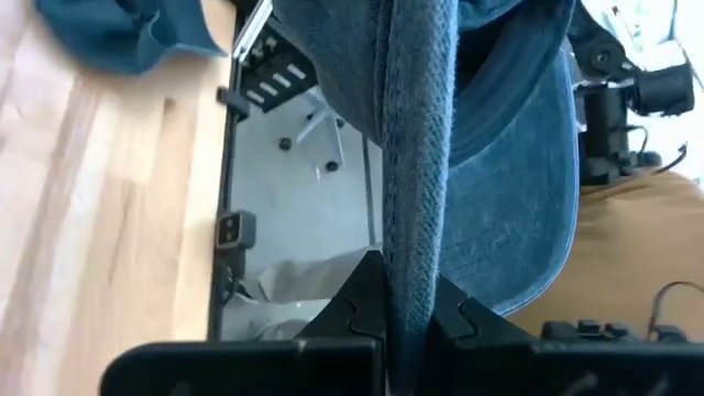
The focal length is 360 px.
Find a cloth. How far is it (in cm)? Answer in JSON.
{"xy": [490, 208], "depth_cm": 17.3}
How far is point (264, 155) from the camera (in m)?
1.782
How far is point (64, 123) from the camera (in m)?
0.362
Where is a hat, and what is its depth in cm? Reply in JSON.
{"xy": [118, 33], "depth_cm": 40.5}
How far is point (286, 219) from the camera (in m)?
1.784
